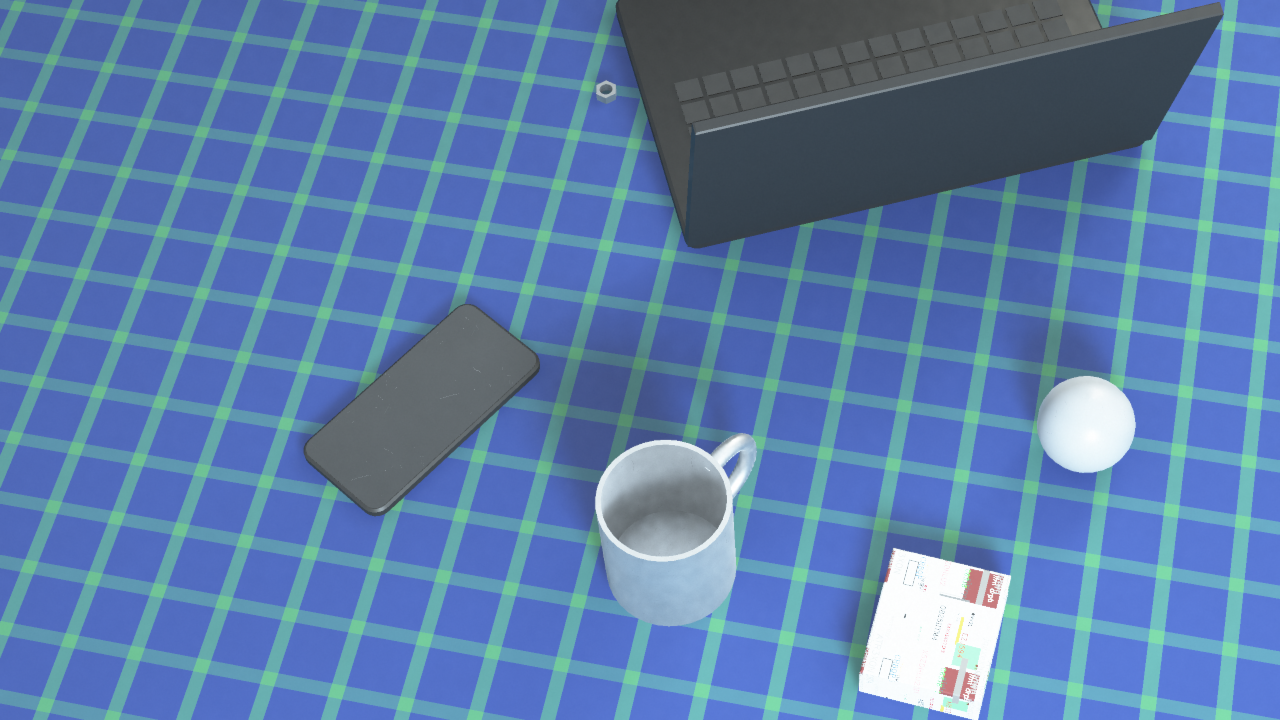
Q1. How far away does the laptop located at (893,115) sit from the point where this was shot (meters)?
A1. approximately 1.31 m

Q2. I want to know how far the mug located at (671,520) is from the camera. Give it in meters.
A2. approximately 1.35 m

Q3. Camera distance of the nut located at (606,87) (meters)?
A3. approximately 1.52 m

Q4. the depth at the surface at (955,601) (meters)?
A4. approximately 1.29 m

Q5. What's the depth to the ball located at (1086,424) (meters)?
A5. approximately 1.31 m

